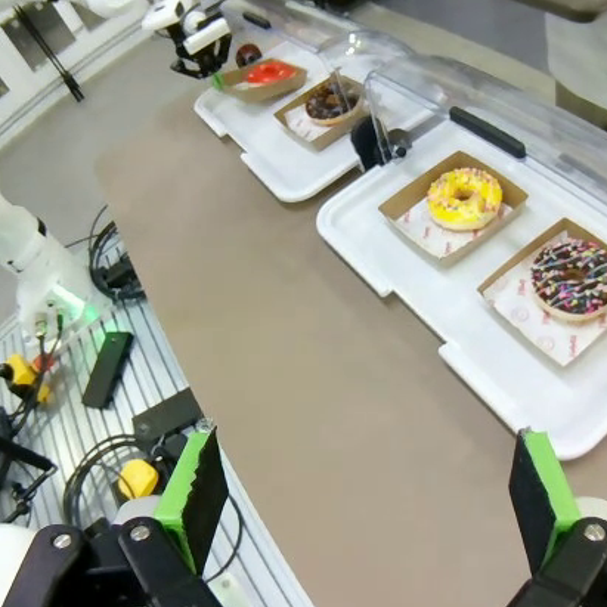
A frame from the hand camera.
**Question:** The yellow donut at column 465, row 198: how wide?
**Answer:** 9.1 centimeters

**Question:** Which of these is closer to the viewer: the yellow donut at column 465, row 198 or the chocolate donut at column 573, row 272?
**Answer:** The chocolate donut

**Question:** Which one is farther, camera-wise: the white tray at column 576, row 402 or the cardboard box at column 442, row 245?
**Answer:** The cardboard box

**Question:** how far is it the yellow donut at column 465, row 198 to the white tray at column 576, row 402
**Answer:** 28.9 centimeters

